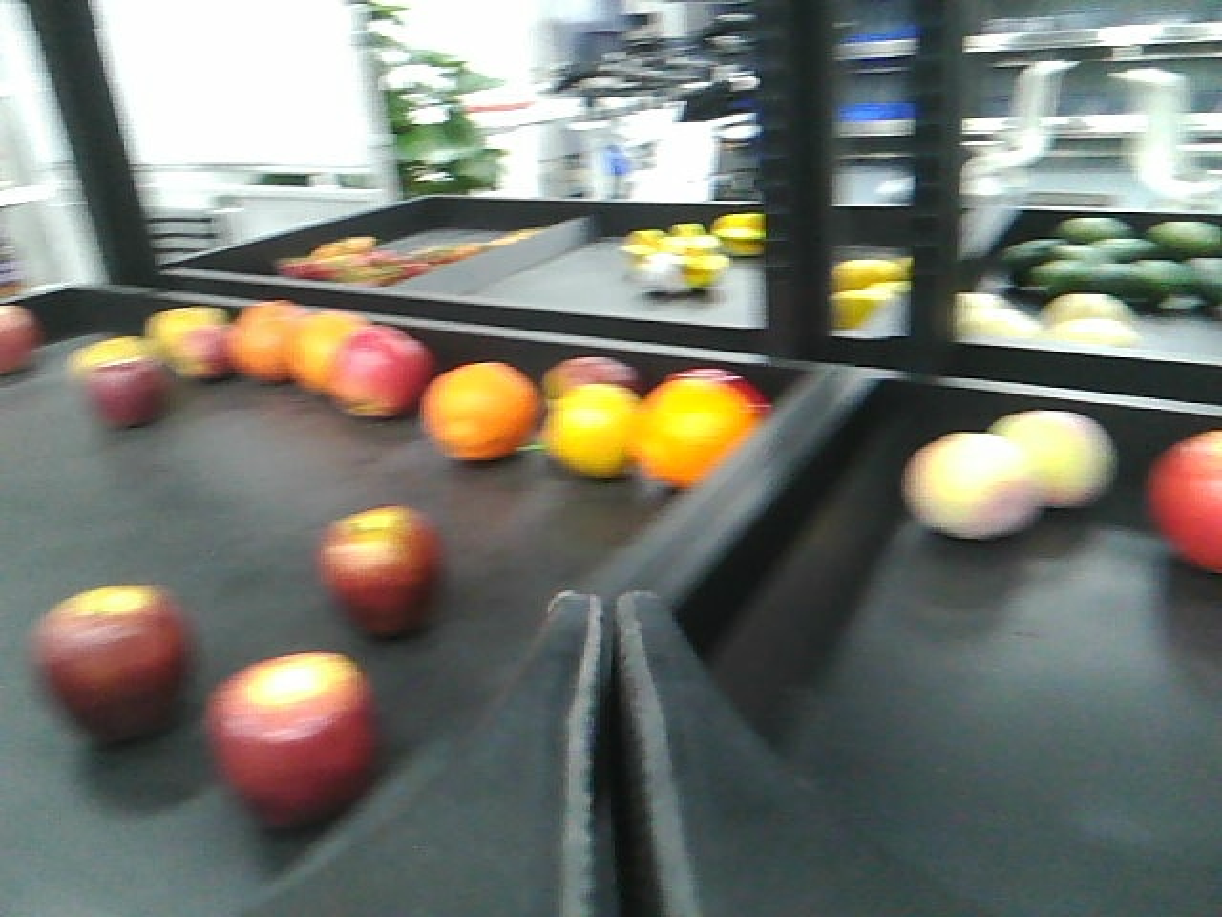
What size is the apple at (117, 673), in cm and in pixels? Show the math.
Real size ≈ 8.5 cm
Edge pixels: (96, 588), (134, 738)
Size in the image = √((134 − 96)² + (738 − 588)²) = 155 px
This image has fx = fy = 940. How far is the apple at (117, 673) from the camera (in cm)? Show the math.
Distance from the camera = focal length × real size / size in the image = 940 × 8.5 / 155 = 51.5 cm
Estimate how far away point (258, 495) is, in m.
0.834
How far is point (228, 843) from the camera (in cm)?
45.7
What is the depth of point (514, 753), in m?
0.079
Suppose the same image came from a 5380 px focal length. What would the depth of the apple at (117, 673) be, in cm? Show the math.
Distance from the camera = focal length × real size / size in the image = 5380 × 8.5 / 155 = 295.0 cm
